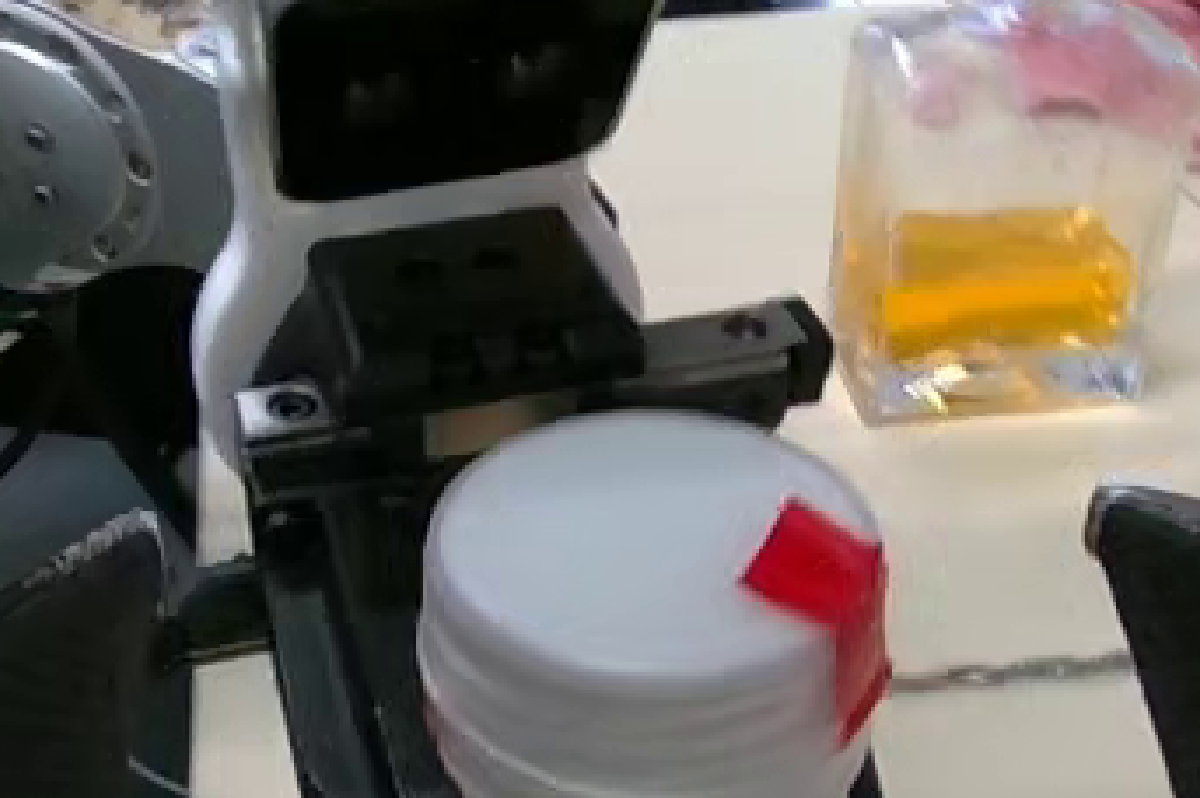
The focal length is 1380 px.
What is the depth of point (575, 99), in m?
0.151
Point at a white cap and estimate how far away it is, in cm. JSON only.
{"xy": [634, 715], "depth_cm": 9.5}
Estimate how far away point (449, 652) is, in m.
0.104
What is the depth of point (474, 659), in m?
0.101
